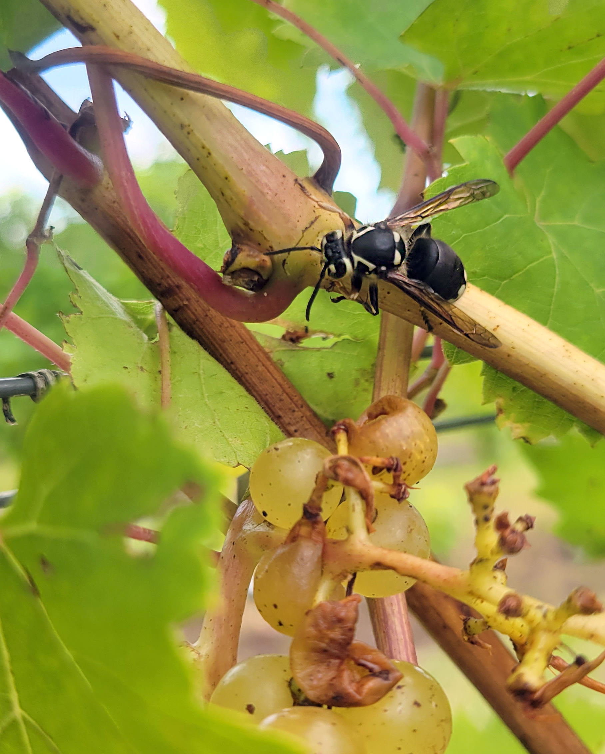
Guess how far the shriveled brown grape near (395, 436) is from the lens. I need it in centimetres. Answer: 10.3
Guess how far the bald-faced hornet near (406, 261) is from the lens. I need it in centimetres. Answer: 13.3
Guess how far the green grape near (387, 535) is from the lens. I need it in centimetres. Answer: 10.3
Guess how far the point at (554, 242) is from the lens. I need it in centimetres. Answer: 14.3
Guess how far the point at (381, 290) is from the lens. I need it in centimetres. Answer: 11.8
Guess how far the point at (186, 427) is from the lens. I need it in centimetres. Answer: 12.5
